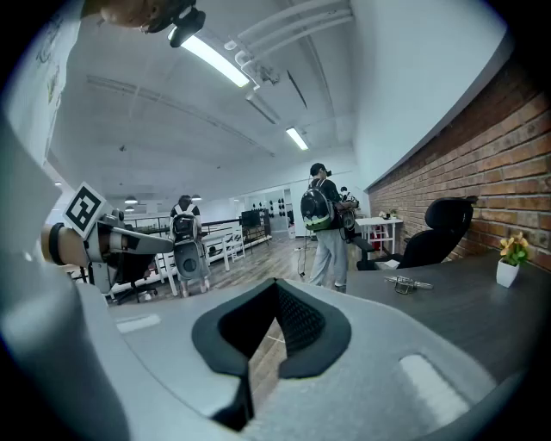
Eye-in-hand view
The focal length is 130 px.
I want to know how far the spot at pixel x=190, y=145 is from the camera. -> ~3.0 meters
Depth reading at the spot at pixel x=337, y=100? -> ~1.9 meters
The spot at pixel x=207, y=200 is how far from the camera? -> ~4.8 meters
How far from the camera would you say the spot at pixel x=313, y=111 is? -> ~2.3 meters
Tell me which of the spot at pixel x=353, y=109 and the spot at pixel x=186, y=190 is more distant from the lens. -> The spot at pixel x=186, y=190
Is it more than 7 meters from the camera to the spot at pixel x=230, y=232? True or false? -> False
